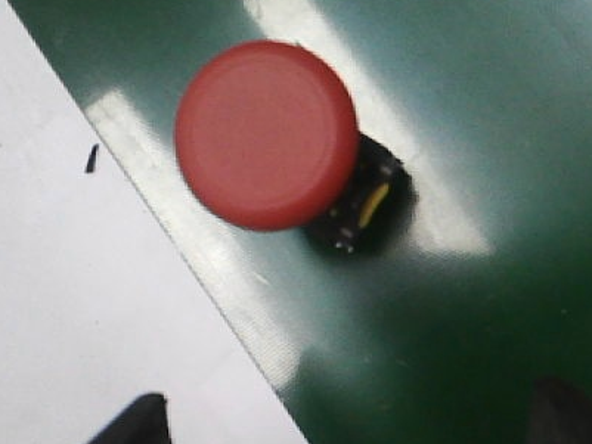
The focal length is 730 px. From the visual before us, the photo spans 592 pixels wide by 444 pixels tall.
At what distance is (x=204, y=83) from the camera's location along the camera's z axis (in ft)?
0.473

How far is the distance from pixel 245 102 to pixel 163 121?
3.78 inches

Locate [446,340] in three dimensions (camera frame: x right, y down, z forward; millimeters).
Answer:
(43, 34, 204)

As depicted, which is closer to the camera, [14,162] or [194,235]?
[194,235]

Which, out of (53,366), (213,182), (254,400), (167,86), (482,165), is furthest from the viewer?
(53,366)

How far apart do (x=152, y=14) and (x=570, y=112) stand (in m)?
0.132

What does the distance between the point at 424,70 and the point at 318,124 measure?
3.43 inches

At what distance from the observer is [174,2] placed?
235 mm

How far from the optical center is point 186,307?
0.989ft

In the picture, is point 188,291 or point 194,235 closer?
point 194,235

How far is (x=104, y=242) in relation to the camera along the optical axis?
312 millimetres

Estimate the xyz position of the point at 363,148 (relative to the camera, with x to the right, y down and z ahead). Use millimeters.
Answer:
(18, -20, 195)

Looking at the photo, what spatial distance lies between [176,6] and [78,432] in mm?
179

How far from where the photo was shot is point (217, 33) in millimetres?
231

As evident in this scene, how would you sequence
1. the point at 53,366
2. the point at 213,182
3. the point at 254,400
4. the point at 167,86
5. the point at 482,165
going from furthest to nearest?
the point at 53,366
the point at 254,400
the point at 167,86
the point at 482,165
the point at 213,182

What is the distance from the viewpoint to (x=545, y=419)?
4.01 inches

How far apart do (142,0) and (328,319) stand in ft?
0.384

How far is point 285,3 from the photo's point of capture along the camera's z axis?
0.227 meters

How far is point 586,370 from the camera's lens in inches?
7.66

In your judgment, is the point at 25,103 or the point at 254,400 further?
the point at 25,103

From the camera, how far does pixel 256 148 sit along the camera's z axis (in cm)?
14.0

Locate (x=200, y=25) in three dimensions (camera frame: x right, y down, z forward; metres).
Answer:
(-0.030, -0.061, 0.233)

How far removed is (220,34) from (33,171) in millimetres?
133
